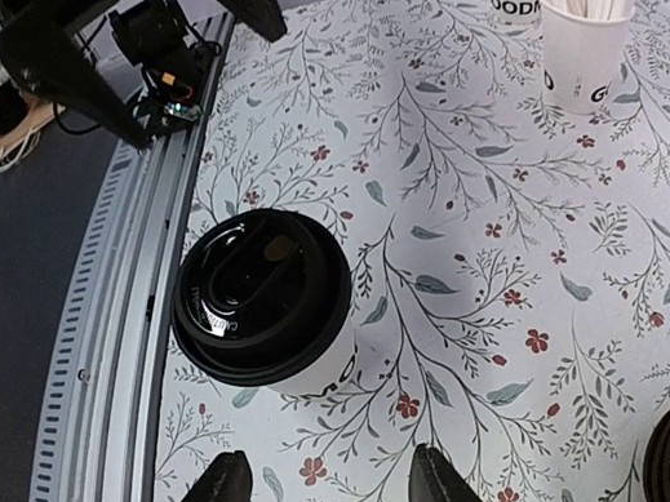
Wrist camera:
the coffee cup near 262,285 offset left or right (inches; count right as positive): -1.0
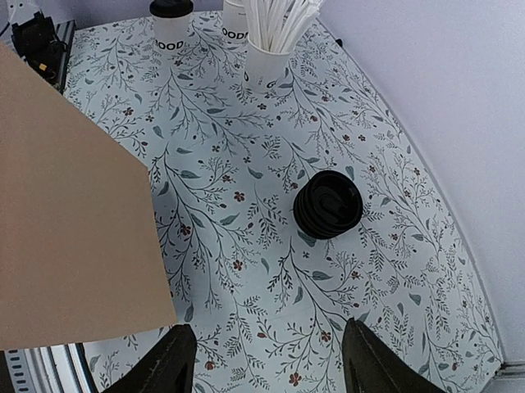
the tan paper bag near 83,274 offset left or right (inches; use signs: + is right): -5.8
